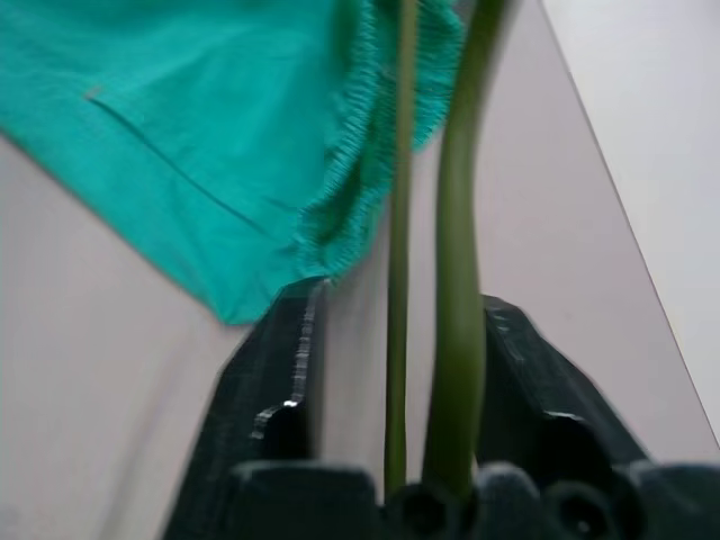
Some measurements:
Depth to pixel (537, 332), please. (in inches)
Somewhere near 2.8 inches.
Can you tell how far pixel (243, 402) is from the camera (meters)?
0.061 meters.
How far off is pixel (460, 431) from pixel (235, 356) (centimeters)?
The distance is about 3.5 centimeters.
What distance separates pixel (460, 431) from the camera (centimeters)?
It's about 6.3 centimeters away.
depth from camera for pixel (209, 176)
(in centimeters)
Maybe 22.0 centimeters.
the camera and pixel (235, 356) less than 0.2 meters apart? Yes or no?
yes
